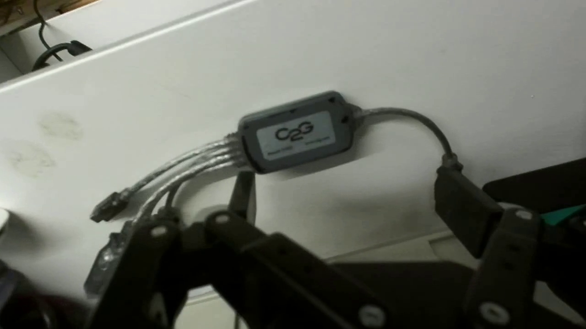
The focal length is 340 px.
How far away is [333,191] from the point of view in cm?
21.1

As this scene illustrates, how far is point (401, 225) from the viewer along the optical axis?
0.23 metres

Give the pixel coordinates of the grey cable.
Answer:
(296, 132)

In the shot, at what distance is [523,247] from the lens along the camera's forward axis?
0.09 meters

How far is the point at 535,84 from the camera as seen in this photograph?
0.574 feet

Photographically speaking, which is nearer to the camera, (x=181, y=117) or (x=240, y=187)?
(x=240, y=187)

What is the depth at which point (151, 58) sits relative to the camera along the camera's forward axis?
154 mm

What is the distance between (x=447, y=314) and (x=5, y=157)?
0.22 metres

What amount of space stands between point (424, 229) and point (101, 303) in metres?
0.21

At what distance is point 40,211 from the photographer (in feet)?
0.66

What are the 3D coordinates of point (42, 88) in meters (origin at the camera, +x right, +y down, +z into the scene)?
(-0.119, -0.036, 0.158)

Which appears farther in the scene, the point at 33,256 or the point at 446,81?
the point at 33,256

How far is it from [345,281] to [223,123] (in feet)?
0.40

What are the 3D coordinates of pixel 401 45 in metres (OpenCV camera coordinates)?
(0.051, -0.057, 0.159)

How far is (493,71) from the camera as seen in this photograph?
0.17m

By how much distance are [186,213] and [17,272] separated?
0.395 feet

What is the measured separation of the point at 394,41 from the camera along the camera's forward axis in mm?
158

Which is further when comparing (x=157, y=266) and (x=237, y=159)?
(x=237, y=159)
